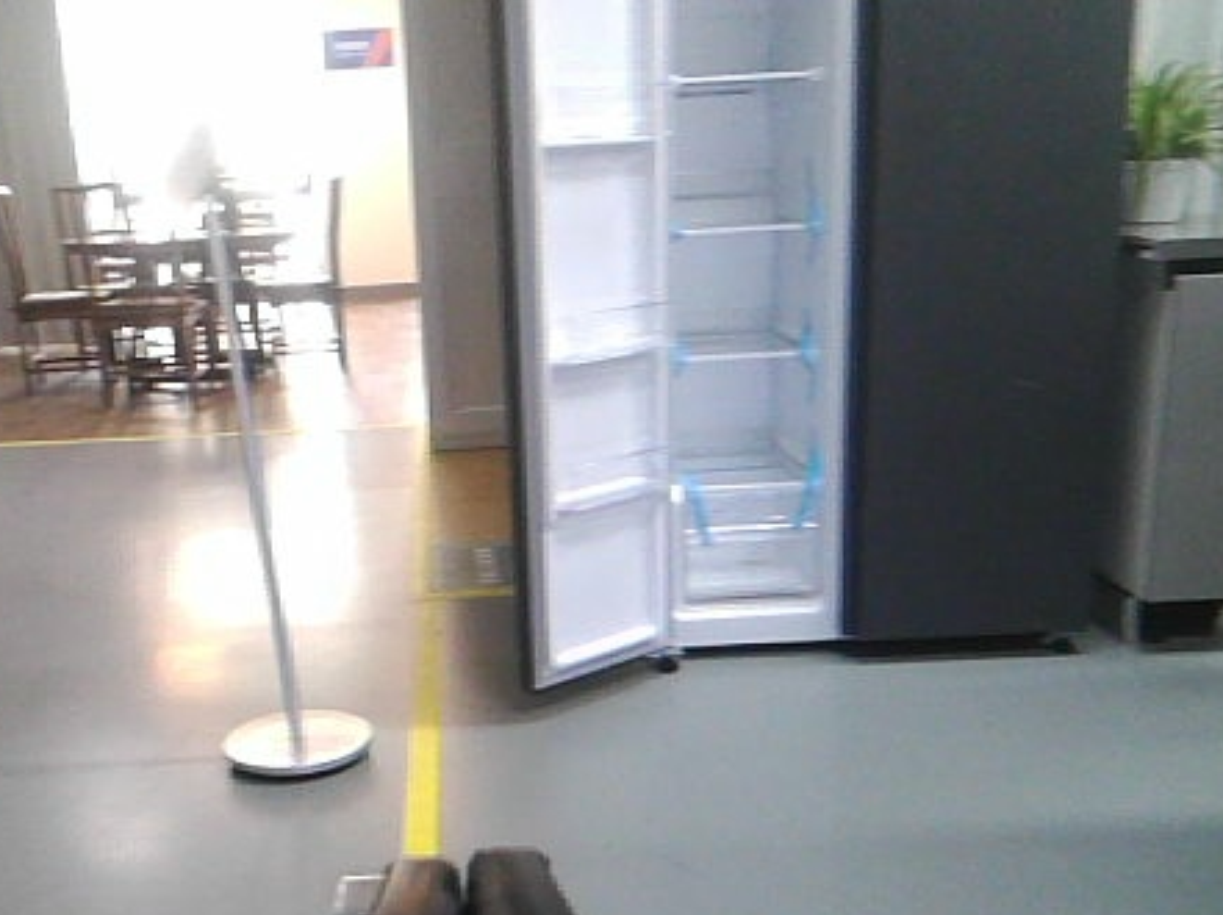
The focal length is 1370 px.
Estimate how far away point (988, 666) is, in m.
2.733
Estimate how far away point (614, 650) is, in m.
2.700
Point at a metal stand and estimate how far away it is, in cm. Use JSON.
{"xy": [298, 744], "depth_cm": 246.9}
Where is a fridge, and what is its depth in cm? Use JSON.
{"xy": [813, 225], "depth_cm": 276.6}
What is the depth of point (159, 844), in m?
2.200
